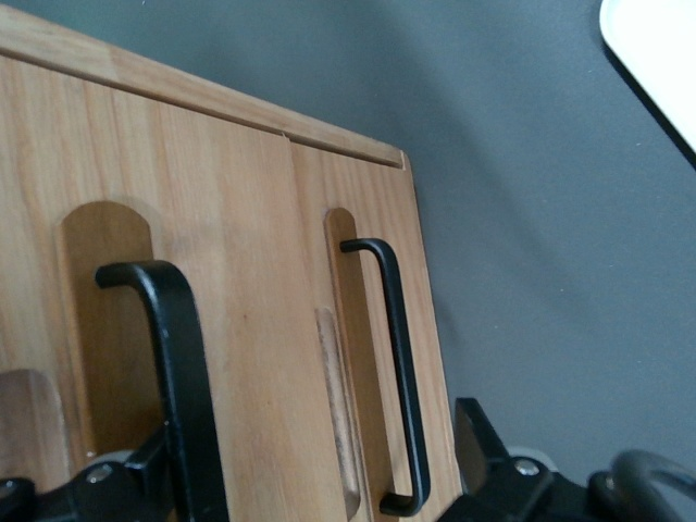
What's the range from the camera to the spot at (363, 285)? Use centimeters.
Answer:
Roughly 26.4 cm
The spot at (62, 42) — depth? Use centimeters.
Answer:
Roughly 13.7 cm
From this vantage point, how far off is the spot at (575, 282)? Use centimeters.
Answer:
Roughly 31.1 cm
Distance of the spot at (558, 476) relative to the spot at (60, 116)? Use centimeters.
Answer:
Roughly 17.7 cm
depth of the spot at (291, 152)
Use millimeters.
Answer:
Roughly 232 mm
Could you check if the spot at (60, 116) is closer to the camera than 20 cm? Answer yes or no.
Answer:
Yes
